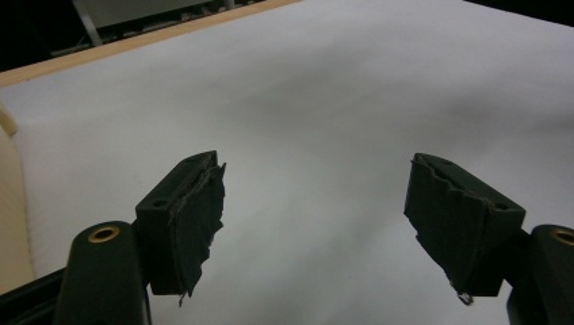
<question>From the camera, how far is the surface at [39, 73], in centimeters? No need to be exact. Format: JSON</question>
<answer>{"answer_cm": 37}</answer>
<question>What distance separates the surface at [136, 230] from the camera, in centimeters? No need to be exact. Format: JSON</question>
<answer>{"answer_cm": 7}</answer>
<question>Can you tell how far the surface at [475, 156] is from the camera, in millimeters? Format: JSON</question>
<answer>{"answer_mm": 234}</answer>
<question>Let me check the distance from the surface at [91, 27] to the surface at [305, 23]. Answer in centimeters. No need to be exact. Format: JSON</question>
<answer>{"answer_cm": 123}</answer>
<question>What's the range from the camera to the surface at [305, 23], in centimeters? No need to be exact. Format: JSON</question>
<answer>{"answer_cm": 44}</answer>
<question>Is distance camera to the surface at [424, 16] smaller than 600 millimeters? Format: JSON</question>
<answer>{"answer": true}</answer>
